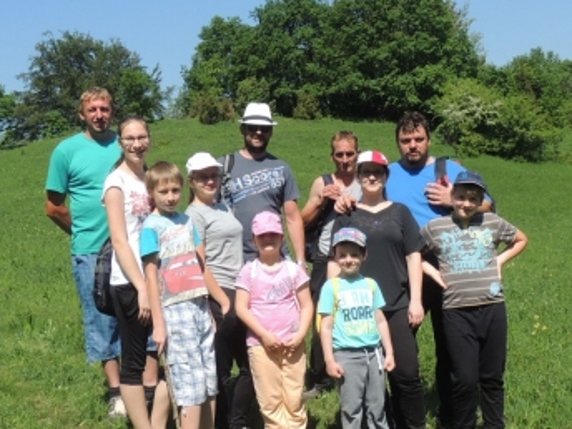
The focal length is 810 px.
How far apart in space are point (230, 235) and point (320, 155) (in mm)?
34408

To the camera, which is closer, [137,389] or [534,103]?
[137,389]

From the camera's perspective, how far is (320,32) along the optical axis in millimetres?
73218

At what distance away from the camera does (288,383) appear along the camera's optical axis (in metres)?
5.92

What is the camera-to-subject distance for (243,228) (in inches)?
253

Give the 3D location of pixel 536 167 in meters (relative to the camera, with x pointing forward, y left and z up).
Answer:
(41.88, -12.96, 2.47)

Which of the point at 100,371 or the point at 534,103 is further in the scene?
the point at 534,103

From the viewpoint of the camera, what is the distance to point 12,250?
1761 cm

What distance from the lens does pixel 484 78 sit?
58976 mm

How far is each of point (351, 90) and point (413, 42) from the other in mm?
5905

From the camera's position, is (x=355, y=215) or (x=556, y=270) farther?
(x=556, y=270)

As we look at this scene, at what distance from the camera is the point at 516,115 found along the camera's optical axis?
44.2 metres

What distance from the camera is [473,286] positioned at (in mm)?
5933

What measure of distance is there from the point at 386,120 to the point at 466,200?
5500cm

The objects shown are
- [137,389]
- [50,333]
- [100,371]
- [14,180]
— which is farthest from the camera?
[14,180]

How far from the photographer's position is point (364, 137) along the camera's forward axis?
47362 mm

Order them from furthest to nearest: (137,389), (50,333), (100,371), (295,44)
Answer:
(295,44) > (50,333) > (100,371) > (137,389)

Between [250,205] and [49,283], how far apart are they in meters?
8.52

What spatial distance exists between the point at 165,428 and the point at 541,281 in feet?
35.9

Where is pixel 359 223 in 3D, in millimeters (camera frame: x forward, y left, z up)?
(6016, -549, -65)

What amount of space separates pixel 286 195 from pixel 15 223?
18.1m

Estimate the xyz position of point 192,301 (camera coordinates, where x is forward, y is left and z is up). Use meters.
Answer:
(5.72, 0.66, -0.61)

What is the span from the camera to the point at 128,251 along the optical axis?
5804mm
